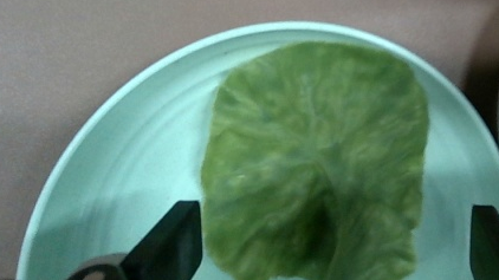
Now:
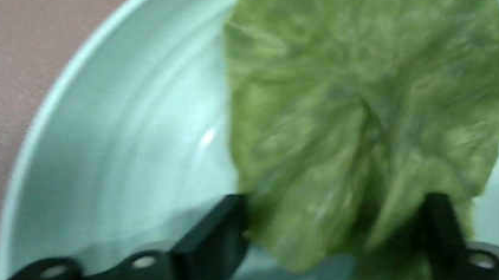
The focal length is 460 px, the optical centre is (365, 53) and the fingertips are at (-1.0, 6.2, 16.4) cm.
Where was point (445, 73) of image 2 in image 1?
[379, 142]
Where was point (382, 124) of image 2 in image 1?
[331, 181]
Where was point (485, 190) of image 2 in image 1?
[419, 223]
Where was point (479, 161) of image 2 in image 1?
[409, 202]
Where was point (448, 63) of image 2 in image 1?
[382, 133]
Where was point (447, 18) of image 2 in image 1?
[382, 99]
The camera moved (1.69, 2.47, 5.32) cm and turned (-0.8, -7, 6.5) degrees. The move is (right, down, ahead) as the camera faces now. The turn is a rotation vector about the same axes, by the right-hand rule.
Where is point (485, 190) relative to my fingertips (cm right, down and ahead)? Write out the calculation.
Same point in image 1: (419, 223)
Lens distortion: small
Without the rotation = (419, 223) rotated by (0.8, 7, -6.5) degrees = (496, 209)
Parallax in y = 209 - 190 = 19 px
Pixels from centre = 209 - 53 = 156 px
Depth = (focal length · move down - pixels from centre · move ahead) / parallax = (460 · 2.47 - 156 · 5.32) / 19 = (1136.2 - 829.92) / 19 = 306.28 / 19 = 16.1 cm
Right of the camera = (x - centre x) · depth / focal length = (485 - 365) · 16.1 / 460 = 4.2 cm
Down from the camera = (y - centre y) · depth / focal length = (190 - 53) · 16.1 / 460 = 4.8 cm
From the fingertips = (right, down, depth) - fingertips = (4.2, 4.8, 16.1) - (-1.0, 6.2, 16.4) = (5.2, -1.4, -0.3) cm
Would closing now pinch that exact spot? no
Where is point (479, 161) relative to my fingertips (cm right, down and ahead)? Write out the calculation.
Same point in image 1: (409, 202)
Lens distortion: small
Without the rotation = (409, 202) rotated by (0.8, 7, -6.5) degrees = (483, 189)
Parallax in y = 189 - 161 = 28 px
Pixels from centre = 189 - 53 = 136 px
Depth = (focal length · move down - pixels from centre · move ahead) / parallax = (460 · 2.47 - 136 · 5.32) / 28 = (1136.2 - 723.52) / 28 = 412.68 / 28 = 14.7 cm
Right of the camera = (x - centre x) · depth / focal length = (479 - 365) · 14.7 / 460 = 3.6 cm
Down from the camera = (y - centre y) · depth / focal length = (161 - 53) · 14.7 / 460 = 3.5 cm
From the fingertips = (right, down, depth) - fingertips = (3.6, 3.5, 14.7) - (-1.0, 6.2, 16.4) = (4.6, -2.7, -1.7) cm
Would closing now pinch that exact spot? no
